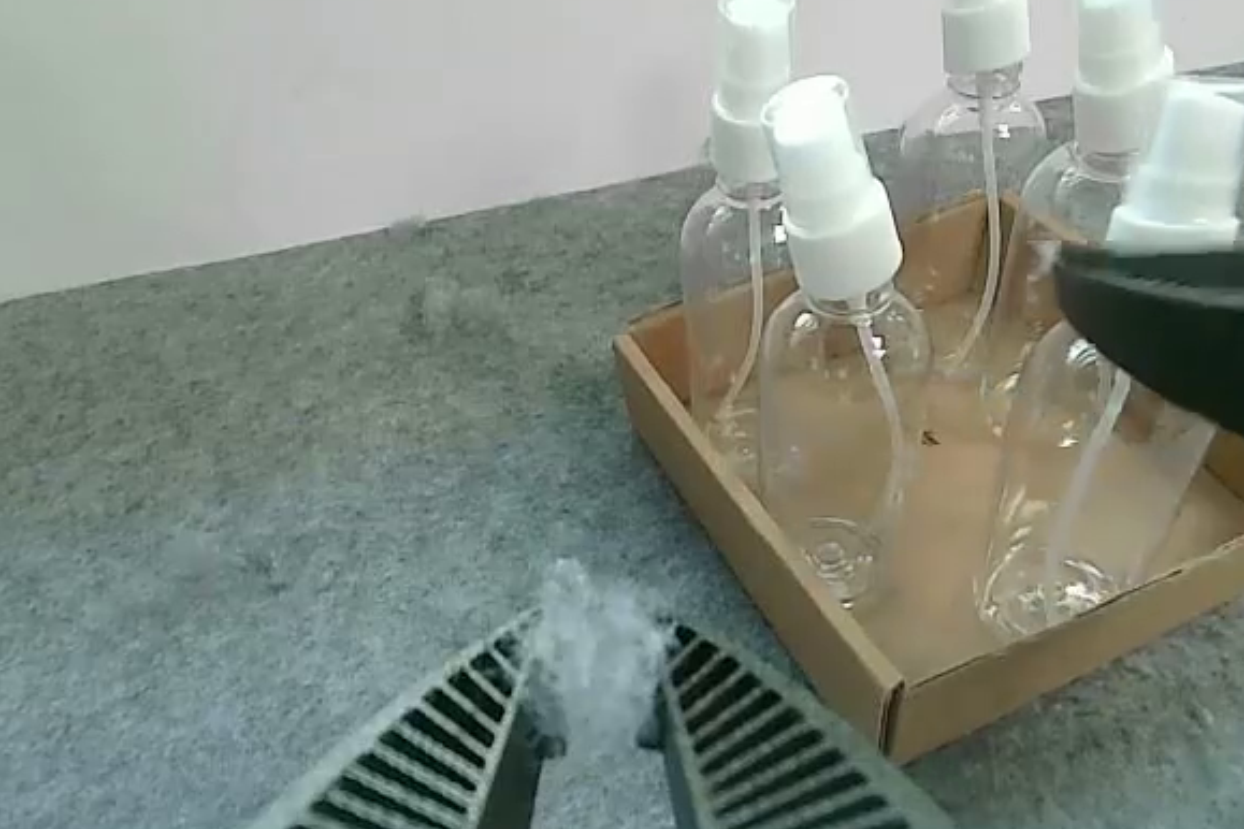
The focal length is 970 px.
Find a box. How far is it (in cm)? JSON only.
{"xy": [884, 679], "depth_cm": 21.8}
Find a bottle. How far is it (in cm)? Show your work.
Position in the image: (845, 342)
Edge pixels: (763, 341), (927, 341)
Size in pixels = 927 - 763 = 164 px
Physical size ≈ 3.7 cm
Depth = focal length × physical size / size in pixels = 970 × 3.7 / 164 = 21.9 cm
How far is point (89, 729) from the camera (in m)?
0.285
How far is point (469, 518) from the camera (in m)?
0.323
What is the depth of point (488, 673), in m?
0.118
